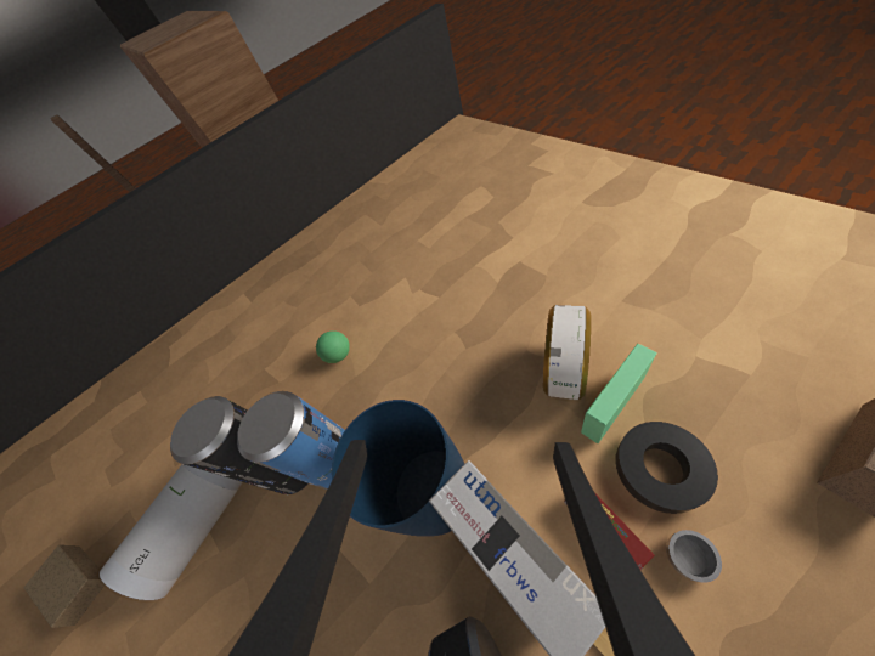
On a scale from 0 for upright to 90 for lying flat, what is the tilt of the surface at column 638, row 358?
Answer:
Approximately 90 degrees
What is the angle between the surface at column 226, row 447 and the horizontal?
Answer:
Approximately 89 degrees
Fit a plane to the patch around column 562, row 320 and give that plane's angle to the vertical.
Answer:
Approximately 81 degrees
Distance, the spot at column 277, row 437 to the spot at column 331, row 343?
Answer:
Approximately 17.7 centimetres
